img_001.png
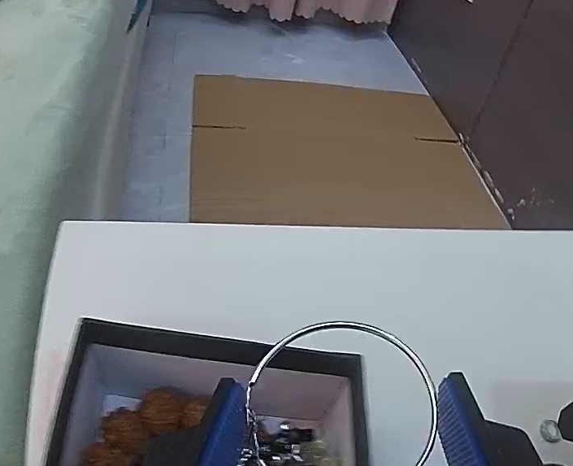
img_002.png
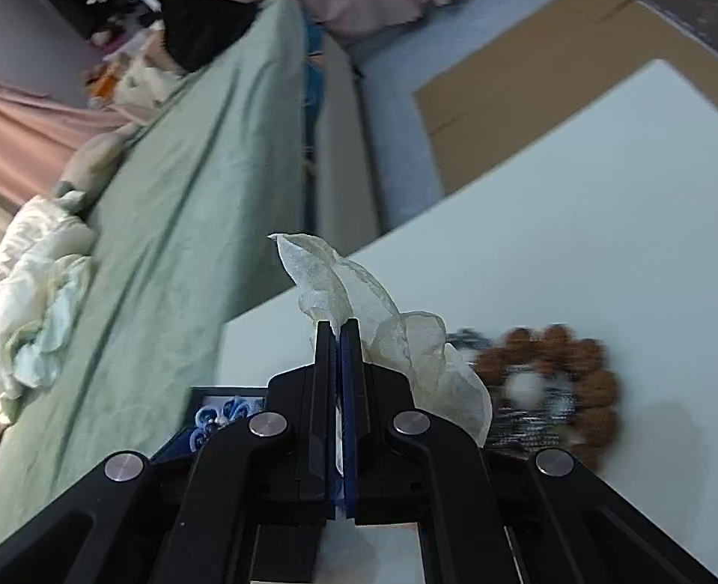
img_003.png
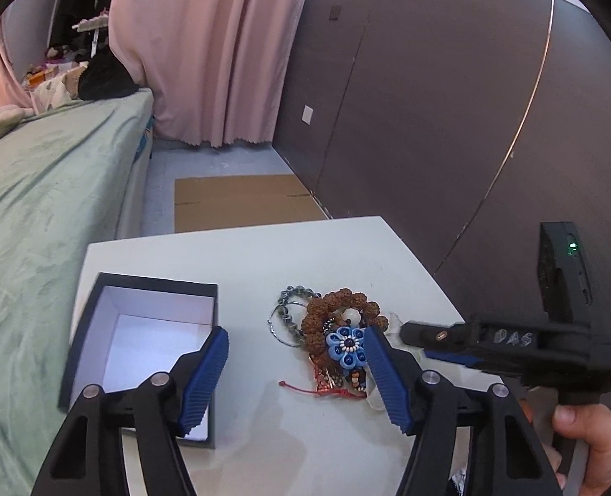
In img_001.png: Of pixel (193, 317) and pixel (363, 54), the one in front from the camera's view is pixel (193, 317).
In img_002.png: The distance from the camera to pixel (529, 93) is ninety-seven centimetres.
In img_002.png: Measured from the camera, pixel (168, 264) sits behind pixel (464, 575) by sixty-one centimetres.
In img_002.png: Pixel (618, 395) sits nineteen centimetres from the camera.
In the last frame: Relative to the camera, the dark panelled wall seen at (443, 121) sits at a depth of sixty centimetres.
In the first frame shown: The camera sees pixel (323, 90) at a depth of one hundred thirty-four centimetres.
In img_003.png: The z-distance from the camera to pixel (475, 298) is fifty-nine centimetres.
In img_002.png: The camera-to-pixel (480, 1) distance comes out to one hundred thirty centimetres.
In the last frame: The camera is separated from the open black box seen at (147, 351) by eighteen centimetres.
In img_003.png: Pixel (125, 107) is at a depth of seventy-three centimetres.
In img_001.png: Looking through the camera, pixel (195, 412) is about nineteen centimetres away.
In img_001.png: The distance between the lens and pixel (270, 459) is seventeen centimetres.
